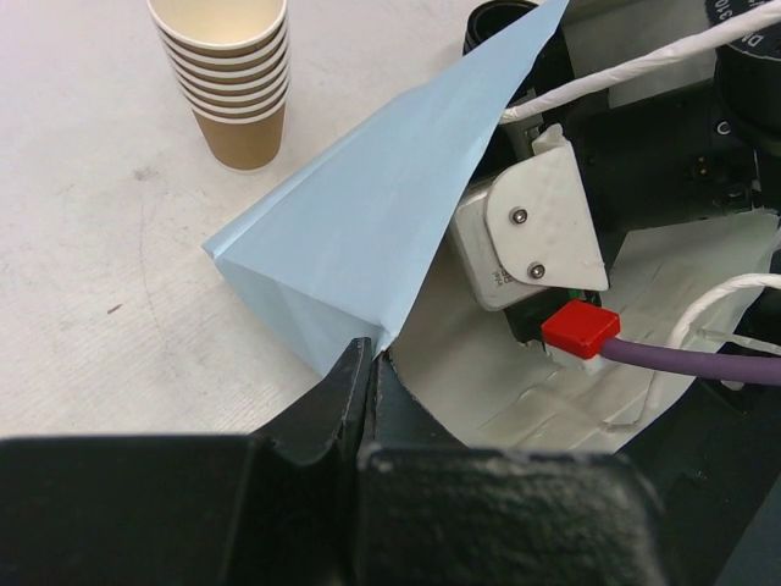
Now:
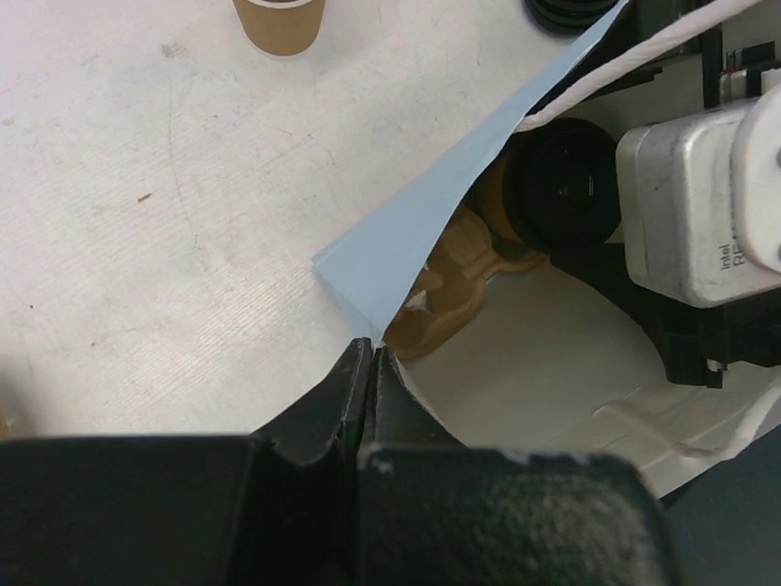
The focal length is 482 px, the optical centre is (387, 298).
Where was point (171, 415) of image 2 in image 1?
hidden
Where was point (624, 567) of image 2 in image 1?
on the gripper
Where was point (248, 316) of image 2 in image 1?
[223, 420]
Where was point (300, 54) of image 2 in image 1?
[264, 167]
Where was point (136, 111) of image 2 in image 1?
[108, 230]
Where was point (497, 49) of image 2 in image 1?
hidden
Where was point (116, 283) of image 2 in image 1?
[81, 398]
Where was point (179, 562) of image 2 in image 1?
on the gripper
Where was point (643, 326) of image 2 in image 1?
moved
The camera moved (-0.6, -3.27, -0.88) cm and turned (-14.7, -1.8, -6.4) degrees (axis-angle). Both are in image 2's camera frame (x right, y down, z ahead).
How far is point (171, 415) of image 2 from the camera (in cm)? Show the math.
In image 1: hidden, so can't triangulate
Depth by eye ≈ 38.1 cm
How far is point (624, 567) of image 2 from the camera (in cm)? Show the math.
In image 1: it moves with the camera, so can't triangulate
Depth by eye ≈ 2.8 cm
